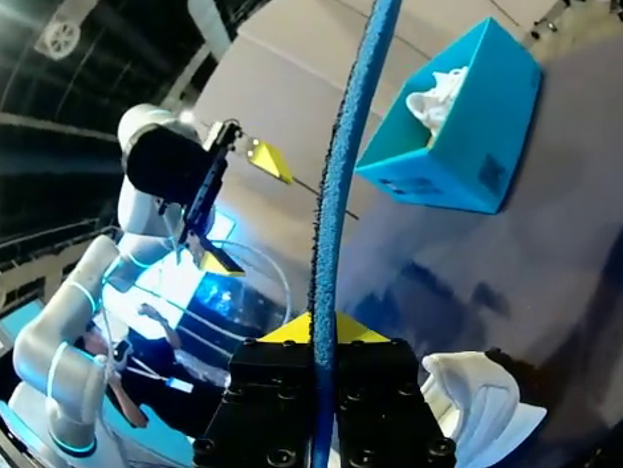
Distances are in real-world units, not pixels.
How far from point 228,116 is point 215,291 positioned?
4.470 ft

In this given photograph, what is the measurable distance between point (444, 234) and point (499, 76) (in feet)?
0.893

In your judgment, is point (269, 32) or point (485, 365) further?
point (269, 32)

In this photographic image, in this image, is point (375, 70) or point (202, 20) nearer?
point (375, 70)

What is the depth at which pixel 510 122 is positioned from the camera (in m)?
0.304

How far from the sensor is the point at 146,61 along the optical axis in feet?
11.059

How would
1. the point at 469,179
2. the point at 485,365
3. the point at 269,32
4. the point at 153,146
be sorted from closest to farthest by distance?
the point at 485,365 < the point at 153,146 < the point at 469,179 < the point at 269,32

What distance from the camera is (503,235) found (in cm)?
29.8

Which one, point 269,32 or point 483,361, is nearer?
point 483,361

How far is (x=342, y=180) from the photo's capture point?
0.074 metres

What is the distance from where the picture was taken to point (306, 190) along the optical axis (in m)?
1.904

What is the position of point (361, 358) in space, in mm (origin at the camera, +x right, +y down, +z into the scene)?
(15, 39, 80)

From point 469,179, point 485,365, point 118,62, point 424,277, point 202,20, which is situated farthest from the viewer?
point 202,20

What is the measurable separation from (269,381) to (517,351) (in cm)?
25.7

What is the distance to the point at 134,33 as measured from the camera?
270.9cm

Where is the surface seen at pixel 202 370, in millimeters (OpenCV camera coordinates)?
(-1078, 1356, 2366)

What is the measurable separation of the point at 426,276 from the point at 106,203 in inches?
232.51

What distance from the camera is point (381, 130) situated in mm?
646

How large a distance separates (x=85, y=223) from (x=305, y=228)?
4714mm

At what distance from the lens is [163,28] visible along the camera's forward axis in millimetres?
3117

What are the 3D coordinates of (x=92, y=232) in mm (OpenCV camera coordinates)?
(-4381, 83, 4306)

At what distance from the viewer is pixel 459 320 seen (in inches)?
11.93

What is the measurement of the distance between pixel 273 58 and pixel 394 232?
154.2cm
